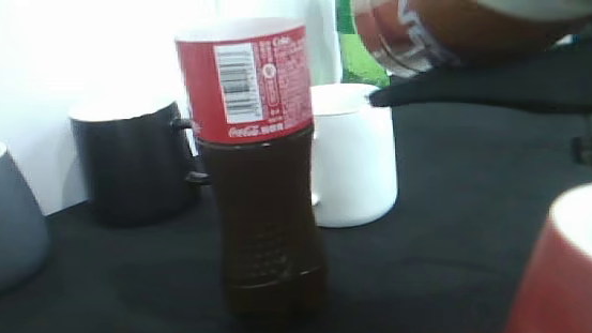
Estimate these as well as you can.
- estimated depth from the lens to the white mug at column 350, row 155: 36 cm
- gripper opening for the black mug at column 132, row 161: 8 cm
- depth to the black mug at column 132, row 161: 39 cm
